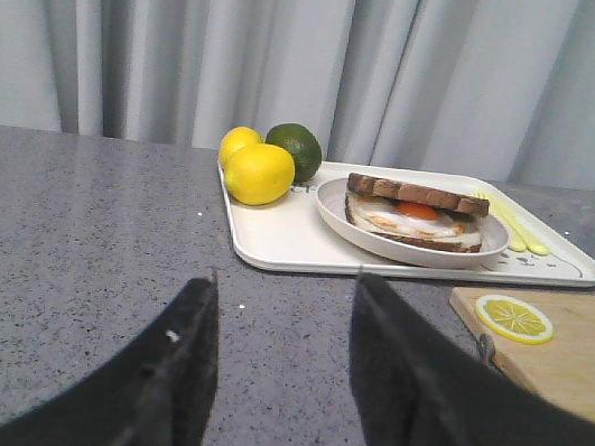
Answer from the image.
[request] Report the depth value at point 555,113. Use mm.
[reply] Its depth is about 829 mm.
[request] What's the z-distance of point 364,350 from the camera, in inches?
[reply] Its depth is about 4.2 in.
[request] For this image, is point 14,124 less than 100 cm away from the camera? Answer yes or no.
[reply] Yes.
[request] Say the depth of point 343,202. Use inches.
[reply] 24.3 in from the camera.
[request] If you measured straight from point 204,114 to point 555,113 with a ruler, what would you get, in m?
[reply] Looks like 0.521 m.
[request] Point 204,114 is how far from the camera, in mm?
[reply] The camera is 719 mm from point 204,114.
